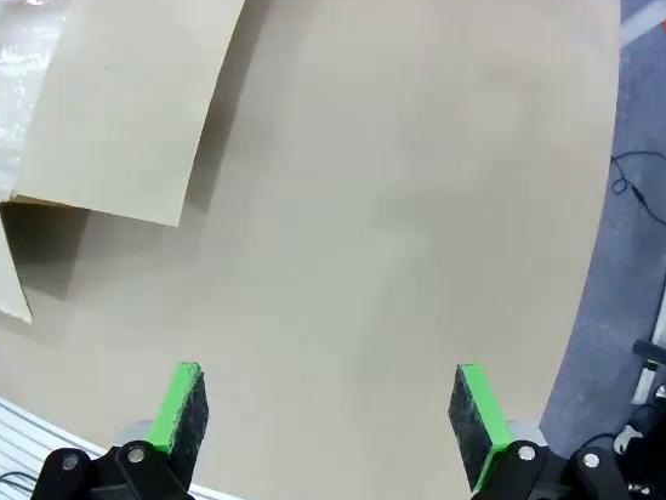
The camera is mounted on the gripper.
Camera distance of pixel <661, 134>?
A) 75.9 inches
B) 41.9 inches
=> B
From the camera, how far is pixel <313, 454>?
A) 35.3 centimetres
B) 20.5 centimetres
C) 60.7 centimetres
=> A
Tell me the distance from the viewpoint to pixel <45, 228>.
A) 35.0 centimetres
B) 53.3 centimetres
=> A
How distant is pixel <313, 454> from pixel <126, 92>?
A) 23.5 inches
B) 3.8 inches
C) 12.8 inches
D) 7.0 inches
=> C
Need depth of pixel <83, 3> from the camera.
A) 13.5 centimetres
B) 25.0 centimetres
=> B
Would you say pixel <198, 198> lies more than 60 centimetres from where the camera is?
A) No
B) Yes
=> A
